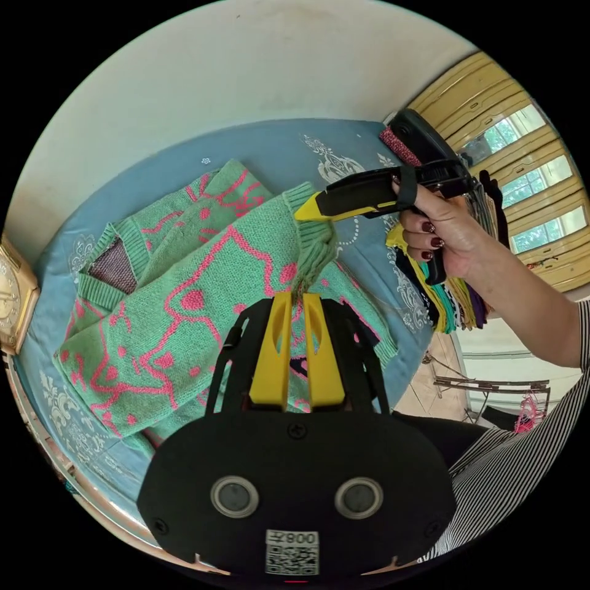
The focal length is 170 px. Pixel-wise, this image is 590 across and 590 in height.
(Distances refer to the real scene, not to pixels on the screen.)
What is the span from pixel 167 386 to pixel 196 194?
1.215 ft

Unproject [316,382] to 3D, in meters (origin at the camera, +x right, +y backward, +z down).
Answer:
(0.008, -0.068, 0.035)

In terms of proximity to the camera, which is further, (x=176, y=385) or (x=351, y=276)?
(x=351, y=276)

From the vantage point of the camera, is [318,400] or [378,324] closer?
[318,400]

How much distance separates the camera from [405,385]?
435 mm

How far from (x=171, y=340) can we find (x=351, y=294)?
370mm

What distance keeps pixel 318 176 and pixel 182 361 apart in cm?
58.1

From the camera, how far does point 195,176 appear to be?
12.36 inches

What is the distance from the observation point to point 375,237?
0.483 metres

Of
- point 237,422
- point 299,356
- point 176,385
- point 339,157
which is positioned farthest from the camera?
point 339,157

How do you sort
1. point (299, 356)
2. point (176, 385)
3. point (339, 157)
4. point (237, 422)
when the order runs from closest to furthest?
point (237, 422)
point (176, 385)
point (299, 356)
point (339, 157)

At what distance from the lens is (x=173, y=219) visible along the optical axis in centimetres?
27.2

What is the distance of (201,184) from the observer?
0.290 metres

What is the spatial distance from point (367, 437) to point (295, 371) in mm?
301

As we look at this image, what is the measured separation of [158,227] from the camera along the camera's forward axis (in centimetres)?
25.9

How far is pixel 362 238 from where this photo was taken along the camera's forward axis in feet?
1.517

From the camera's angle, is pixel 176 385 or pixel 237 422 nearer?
pixel 237 422

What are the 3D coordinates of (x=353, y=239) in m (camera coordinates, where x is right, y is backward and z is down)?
(0.155, -0.448, -0.168)

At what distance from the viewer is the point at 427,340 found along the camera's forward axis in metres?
0.497

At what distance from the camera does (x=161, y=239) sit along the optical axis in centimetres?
26.0

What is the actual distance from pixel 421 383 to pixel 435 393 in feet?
1.417

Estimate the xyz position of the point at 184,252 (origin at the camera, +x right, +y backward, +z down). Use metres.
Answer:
(-0.203, -0.264, -0.085)

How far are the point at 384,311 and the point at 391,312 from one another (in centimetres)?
3.2
